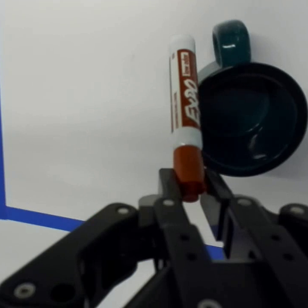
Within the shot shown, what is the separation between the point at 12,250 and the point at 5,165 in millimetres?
151

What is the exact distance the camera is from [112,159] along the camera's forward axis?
402 mm

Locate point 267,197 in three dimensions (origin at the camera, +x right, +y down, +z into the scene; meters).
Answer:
(0.141, 0.055, 0.406)

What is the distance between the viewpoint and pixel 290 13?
32.2 centimetres

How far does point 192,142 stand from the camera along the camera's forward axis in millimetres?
171

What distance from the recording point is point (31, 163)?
0.414 metres

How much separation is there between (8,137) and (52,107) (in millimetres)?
79

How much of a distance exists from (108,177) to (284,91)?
23.4 centimetres

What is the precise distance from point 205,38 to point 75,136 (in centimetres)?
19.2

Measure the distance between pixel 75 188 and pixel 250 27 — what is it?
0.944 ft

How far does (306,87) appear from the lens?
1.143 feet

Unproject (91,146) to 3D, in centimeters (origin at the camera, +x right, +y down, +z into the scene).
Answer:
(-8.0, -1.0, 39.6)

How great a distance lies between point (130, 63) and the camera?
13.84 inches

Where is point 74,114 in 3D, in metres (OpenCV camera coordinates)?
(-0.099, -0.049, 0.381)

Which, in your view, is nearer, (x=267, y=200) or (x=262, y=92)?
(x=262, y=92)

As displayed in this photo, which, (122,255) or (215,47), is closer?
(122,255)

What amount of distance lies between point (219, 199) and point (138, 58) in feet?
0.812

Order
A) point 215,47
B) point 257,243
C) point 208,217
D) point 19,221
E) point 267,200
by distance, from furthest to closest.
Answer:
point 19,221
point 267,200
point 215,47
point 208,217
point 257,243

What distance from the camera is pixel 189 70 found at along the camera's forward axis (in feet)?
0.650

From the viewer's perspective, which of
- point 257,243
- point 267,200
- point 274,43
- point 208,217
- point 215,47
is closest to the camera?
point 257,243

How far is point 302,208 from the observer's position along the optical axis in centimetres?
12.5

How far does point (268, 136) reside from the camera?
1.076 feet

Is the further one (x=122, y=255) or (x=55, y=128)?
(x=55, y=128)
